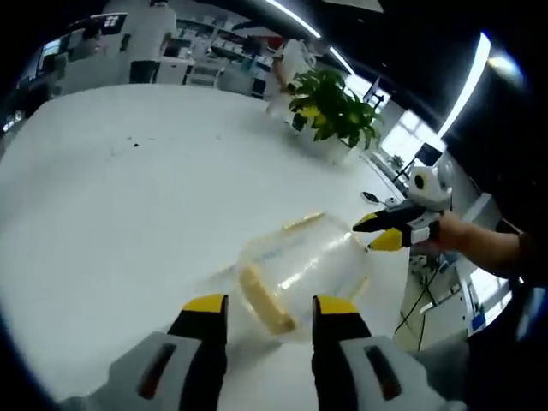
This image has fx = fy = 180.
**From the camera's point of view, which is nearer: the spot at (405, 269) or the spot at (192, 102)?**
the spot at (405, 269)

**Distance of the spot at (148, 295) from camera < 30 cm? (yes/no)**
yes

**Of the two, the spot at (390, 116) and the spot at (321, 140), which one is farther back?**
the spot at (390, 116)

**Not the pixel distance, the real one: how far is the spot at (172, 127) from the spot at (192, 102)?**
around 26.0 cm

**Report the depth value at the spot at (297, 181).**
around 44.1 cm

**What depth would a depth sensor at the camera report for the spot at (172, 127)?**
around 35.8 cm

